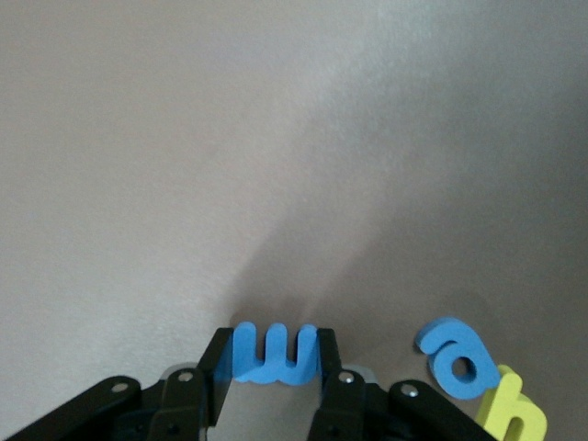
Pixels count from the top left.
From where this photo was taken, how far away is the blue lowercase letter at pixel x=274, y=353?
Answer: Roughly 15.0 centimeters.
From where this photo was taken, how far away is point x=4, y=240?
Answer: Roughly 16.9 centimeters.
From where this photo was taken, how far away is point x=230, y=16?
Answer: Roughly 15.9 centimeters.
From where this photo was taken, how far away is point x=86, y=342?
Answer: Roughly 16.5 centimeters.
